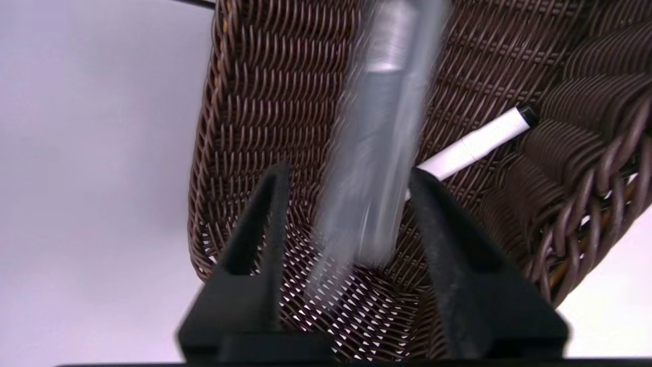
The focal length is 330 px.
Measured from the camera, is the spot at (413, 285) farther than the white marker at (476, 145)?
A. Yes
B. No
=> A. Yes
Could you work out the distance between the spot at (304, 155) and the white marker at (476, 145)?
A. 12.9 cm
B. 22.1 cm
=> A. 12.9 cm
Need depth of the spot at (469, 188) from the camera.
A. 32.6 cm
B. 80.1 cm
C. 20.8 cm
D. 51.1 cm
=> C. 20.8 cm
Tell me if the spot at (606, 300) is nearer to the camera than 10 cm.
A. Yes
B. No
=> B. No
